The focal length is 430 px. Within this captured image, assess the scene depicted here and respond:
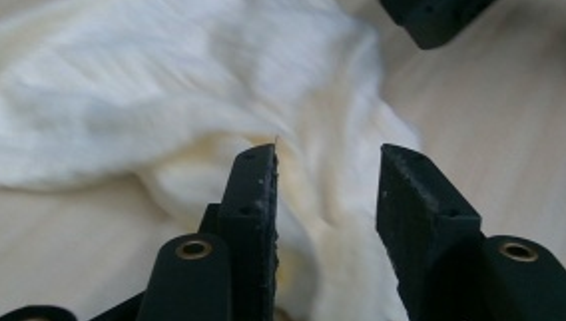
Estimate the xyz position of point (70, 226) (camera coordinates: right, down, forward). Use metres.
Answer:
(-0.085, 0.026, 0.175)

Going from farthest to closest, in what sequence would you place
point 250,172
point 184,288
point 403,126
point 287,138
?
point 403,126
point 287,138
point 250,172
point 184,288

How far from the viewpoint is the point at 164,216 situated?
0.180 metres

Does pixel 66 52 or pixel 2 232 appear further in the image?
pixel 66 52

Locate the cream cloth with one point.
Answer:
[168,84]

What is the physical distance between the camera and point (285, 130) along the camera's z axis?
0.188 metres

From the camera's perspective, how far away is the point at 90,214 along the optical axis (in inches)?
7.01

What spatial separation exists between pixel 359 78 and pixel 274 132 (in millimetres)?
52

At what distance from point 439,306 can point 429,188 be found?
2.2 centimetres

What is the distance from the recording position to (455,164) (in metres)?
0.205

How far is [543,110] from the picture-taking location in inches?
8.98

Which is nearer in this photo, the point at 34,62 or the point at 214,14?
the point at 34,62

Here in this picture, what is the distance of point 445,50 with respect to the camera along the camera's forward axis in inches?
9.72

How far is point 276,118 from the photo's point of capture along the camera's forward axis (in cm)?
19.2

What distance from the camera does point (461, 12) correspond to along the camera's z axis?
0.560ft

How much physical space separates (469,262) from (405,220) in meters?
0.015

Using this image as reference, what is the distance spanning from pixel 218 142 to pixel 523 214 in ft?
0.459

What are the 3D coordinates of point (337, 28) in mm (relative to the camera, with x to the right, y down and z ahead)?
(27, -66, 215)
